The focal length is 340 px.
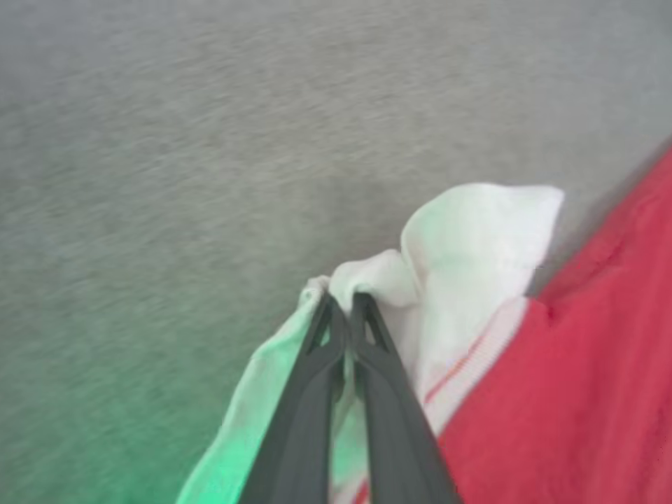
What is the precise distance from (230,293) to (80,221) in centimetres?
5.2

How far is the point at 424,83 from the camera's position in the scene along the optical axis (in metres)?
0.159

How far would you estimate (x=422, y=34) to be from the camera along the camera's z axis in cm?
16.4

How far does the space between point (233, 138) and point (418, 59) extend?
100mm

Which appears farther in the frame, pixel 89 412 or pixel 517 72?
pixel 517 72

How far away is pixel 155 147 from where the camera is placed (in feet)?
0.398

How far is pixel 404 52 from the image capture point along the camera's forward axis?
0.160m

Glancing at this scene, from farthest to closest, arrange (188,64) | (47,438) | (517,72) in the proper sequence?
(517,72), (188,64), (47,438)

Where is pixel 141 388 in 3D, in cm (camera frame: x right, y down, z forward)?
(-5.9, 4.1, 10.6)

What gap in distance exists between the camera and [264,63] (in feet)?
0.457

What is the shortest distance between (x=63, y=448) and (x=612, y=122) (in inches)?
11.73

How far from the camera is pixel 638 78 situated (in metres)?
0.212

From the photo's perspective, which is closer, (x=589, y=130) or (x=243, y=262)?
(x=243, y=262)

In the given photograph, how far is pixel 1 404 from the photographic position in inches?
3.83

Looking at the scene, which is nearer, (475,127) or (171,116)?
(171,116)

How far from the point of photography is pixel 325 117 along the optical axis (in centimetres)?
14.1

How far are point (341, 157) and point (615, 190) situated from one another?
0.163 meters

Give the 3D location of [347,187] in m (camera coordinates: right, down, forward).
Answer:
(0.005, -0.026, 0.136)

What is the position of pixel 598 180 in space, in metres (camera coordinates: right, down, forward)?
(0.147, -0.040, 0.178)

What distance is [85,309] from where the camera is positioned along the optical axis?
0.107m

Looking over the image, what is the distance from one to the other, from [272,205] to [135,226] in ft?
0.149

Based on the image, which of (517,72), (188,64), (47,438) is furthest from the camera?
(517,72)

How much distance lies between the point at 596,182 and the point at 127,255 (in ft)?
0.736
